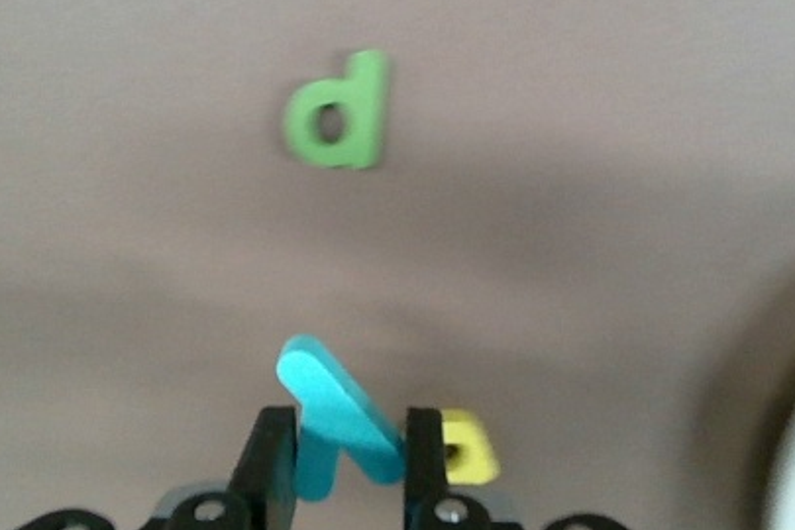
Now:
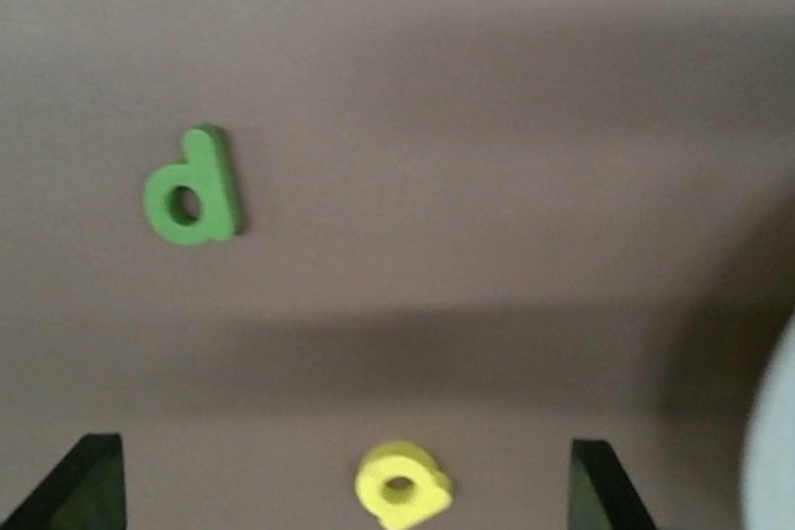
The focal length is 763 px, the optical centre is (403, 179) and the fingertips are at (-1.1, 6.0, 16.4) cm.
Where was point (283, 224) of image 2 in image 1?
[416, 169]
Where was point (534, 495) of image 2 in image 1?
[566, 496]
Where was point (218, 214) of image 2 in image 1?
[359, 141]
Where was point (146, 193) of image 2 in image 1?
[291, 104]
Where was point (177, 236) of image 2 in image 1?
[308, 156]
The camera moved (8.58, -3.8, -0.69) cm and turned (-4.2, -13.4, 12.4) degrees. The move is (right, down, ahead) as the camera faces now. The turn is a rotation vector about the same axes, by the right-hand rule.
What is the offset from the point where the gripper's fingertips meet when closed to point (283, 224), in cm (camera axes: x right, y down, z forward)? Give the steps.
Same point in image 1: (416, 169)
Lens distortion: small
Without the rotation = (416, 169) rotated by (4.2, 13.4, -12.4) degrees = (589, 89)
Shift in x = 589 - 283 = 306 px
Pixels from centre = 589 - 403 = 186 px
Depth = (focal length * move right - pixels from centre * move ahead) / shift = (763 * 8.58 - 186 * (-0.69)) / 306 = (6546.54 - (-128.34)) / 306 = 6674.88 / 306 = 21.8 cm
Right of the camera = (x - centre x) * depth / focal length = (283 - 403) * 21.8 / 763 = -3.4 cm
Down from the camera = (y - centre y) * depth / focal length = (224 - 179) * 21.8 / 763 = 1.3 cm
From the fingertips = (right, down, depth) - fingertips = (-3.4, 1.3, 21.8) - (-1.1, 6.0, 16.4) = (-2.3, -4.7, 5.4) cm
Is that point where the fingertips would close? no
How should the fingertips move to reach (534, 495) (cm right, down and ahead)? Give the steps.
Same point in image 1: (566, 496)
Lens distortion: small
Without the rotation = (566, 496) rotated by (4.2, 13.4, -12.4) degrees = (823, 394)
Shift in x = 823 - 534 = 289 px
Pixels from centre = 823 - 403 = 420 px
Depth = (focal length * move right - pixels from centre * move ahead) / shift = (763 * 8.58 - 420 * (-0.69)) / 289 = (6546.54 - (-289.8)) / 289 = 6836.34 / 289 = 23.7 cm
Right of the camera = (x - centre x) * depth / focal length = (534 - 403) * 23.7 / 763 = 4.1 cm
Down from the camera = (y - centre y) * depth / focal length = (495 - 179) * 23.7 / 763 = 9.8 cm
From the fingertips = (right, down, depth) - fingertips = (4.1, 9.8, 23.7) - (-1.1, 6.0, 16.4) = (5.2, 3.8, 7.3) cm
Is that point where the fingertips would close? no
